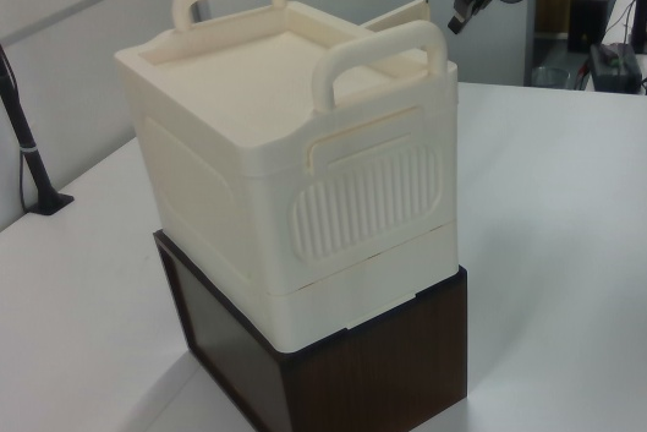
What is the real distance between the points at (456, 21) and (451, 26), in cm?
1.2
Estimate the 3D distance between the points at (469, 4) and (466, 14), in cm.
3.5
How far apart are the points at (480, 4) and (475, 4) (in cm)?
0.9
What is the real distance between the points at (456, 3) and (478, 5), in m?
0.04
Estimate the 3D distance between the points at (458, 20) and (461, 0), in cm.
6.8
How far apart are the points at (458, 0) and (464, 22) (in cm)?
6.5
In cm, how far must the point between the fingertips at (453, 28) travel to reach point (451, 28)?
1.3
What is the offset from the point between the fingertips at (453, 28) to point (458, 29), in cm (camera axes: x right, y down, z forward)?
0.7, 0.6, -1.1
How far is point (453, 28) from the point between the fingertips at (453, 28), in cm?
1.5
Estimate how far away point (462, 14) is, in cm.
113.2
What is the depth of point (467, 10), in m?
1.11
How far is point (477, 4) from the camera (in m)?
1.13
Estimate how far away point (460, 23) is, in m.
1.17
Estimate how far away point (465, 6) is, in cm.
109.9
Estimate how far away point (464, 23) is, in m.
1.17
